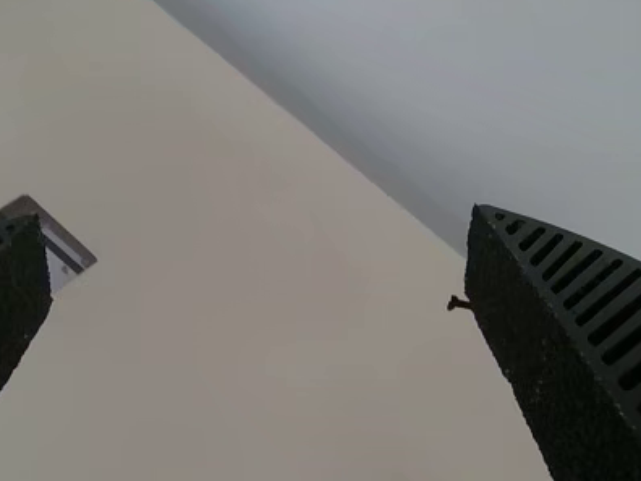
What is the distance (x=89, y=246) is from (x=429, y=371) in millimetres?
224

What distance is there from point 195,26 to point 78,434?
383 millimetres

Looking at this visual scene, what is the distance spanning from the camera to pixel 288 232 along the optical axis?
1.415 ft

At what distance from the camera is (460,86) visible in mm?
457

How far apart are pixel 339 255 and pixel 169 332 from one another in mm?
131

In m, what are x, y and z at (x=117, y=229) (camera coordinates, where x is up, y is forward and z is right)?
(0.007, 0.386, -0.125)

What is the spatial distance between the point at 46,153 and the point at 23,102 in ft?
0.15

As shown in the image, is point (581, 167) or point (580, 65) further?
point (581, 167)

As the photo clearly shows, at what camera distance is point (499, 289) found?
0.11 m

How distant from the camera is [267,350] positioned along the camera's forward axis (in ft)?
1.24

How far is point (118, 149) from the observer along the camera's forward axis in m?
0.42

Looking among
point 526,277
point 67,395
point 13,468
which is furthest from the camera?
point 67,395

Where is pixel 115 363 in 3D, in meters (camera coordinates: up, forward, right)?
(-0.066, 0.339, -0.111)

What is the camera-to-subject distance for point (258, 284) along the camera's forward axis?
0.40 metres

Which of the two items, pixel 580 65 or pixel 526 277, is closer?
pixel 526 277

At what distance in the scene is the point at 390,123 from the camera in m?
0.51

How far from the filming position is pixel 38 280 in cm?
11.5

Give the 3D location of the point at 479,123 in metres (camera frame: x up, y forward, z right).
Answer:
(0.085, 0.465, 0.115)

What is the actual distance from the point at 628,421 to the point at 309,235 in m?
0.37

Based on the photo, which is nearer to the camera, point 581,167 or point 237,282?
point 237,282

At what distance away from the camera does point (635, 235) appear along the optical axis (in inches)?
17.58

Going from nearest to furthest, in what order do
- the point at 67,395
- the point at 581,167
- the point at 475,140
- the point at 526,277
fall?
1. the point at 526,277
2. the point at 67,395
3. the point at 581,167
4. the point at 475,140
